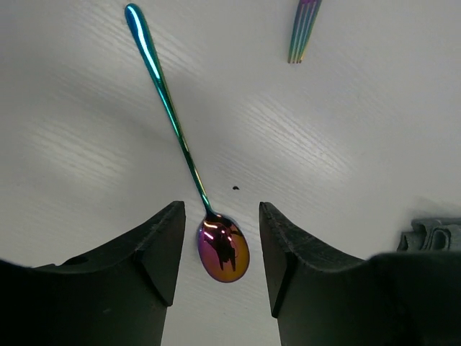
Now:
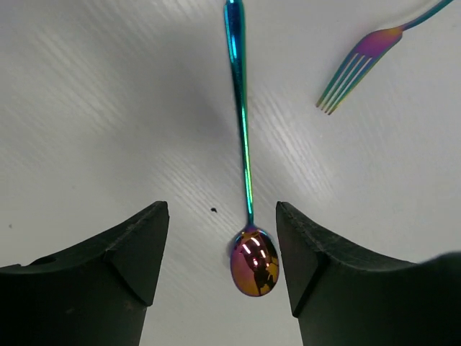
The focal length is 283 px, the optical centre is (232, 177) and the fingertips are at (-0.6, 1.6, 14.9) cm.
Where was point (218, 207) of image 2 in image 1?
[239, 185]
